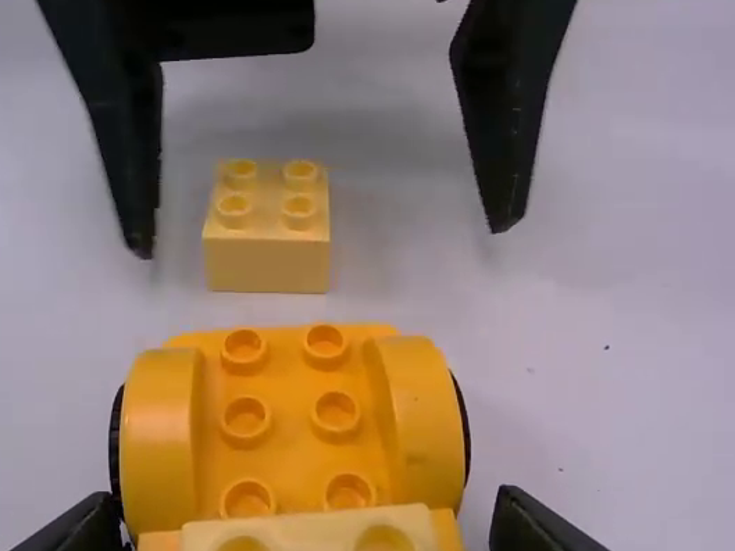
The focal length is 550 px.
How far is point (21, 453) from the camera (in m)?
0.12
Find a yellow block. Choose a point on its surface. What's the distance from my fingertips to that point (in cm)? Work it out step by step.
Where the fingertips would meet: pixel (307, 519), depth ≈ 9.5 cm
Yellow block: pixel (311, 418), depth ≈ 9.8 cm
Forward = object depth − fingertip depth = 9.8 − 9.5 = 0.3 cm
Right of the fingertips ≈ 0.1 cm
Down from the fingertips ≈ -1.7 cm
Straight-line distance = √(forward² + right² + down²) = √(0.3² + 0.1² + (-1.7)²) = 1.7 cm
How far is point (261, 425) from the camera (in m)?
0.10
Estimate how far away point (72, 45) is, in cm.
12.2
